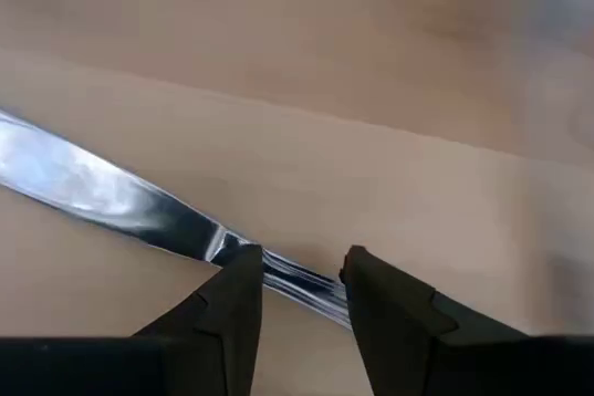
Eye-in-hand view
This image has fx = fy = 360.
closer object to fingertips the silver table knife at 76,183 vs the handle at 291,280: The handle
